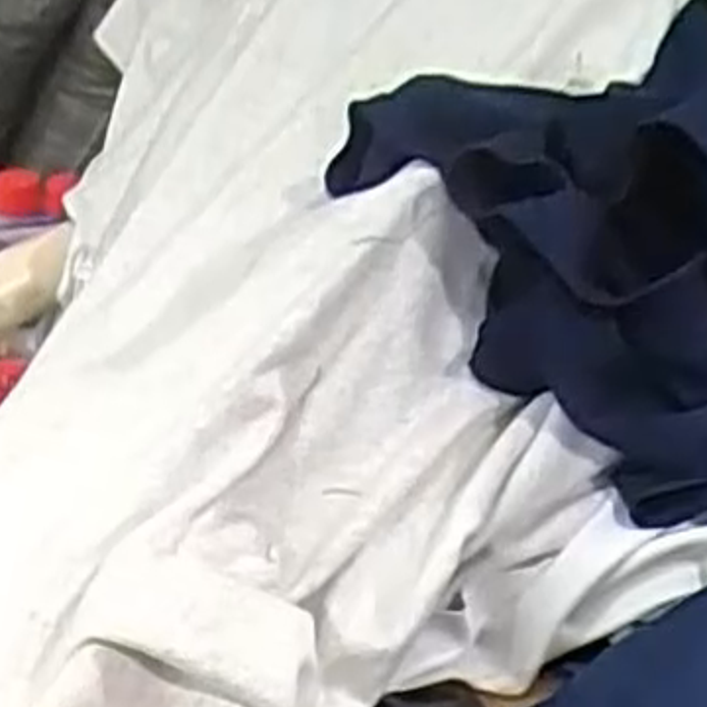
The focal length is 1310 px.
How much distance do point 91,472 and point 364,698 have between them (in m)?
0.220

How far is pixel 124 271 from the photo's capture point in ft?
3.373

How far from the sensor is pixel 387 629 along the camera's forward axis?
2.380 ft

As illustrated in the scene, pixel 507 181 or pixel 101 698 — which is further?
pixel 507 181

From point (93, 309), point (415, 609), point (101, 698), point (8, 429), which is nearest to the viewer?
point (101, 698)

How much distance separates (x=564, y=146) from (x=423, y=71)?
5.13 inches

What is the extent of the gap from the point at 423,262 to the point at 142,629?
0.286 m

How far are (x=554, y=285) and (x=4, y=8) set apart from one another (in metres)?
1.952

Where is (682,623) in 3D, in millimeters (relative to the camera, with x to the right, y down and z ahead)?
(151, 125, 614)

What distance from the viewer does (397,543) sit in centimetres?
76.1

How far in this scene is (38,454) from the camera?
2.796 ft

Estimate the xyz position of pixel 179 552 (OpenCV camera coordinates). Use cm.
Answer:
(-9.5, 10.9, 70.8)

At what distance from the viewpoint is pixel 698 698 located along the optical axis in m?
0.547

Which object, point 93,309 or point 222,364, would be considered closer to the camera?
point 222,364

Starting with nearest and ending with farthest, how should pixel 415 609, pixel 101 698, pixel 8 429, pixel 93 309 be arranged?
pixel 101 698 → pixel 415 609 → pixel 8 429 → pixel 93 309

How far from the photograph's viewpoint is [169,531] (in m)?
0.719

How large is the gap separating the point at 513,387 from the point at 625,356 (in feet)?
0.236

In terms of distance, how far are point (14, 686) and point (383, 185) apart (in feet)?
1.221

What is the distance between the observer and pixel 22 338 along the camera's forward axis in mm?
1488

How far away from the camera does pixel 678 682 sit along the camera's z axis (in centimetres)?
55.7

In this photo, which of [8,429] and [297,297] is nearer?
[297,297]

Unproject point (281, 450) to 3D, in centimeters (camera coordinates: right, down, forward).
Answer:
(-4.3, 5.9, 78.5)

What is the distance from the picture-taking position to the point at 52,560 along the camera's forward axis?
29.96 inches
